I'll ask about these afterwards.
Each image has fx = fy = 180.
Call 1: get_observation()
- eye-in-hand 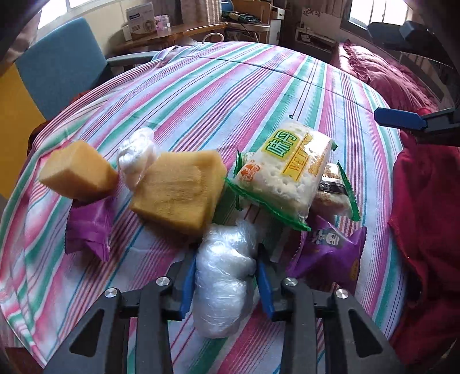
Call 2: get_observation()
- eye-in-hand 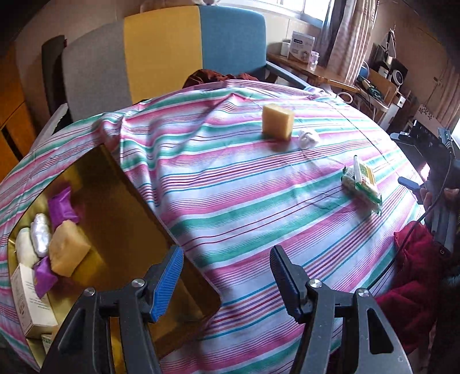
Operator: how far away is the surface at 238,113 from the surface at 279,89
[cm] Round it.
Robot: about 24 centimeters
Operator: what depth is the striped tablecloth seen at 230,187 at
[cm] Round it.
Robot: about 25 centimeters
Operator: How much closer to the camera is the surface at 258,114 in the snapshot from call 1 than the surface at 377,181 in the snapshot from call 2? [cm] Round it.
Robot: 9 centimeters
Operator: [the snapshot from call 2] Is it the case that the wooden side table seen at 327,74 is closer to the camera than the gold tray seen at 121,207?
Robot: no
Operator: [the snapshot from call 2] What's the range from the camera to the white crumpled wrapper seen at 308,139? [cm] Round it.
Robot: about 29 centimeters
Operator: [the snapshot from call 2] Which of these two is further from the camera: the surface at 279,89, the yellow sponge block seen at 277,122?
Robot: the surface at 279,89
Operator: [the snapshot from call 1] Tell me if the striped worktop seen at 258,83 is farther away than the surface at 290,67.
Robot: no
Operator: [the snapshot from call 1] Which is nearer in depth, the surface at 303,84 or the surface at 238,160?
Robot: the surface at 238,160
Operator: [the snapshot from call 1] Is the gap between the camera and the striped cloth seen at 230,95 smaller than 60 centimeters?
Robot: yes
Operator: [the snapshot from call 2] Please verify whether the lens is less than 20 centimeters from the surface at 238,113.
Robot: no
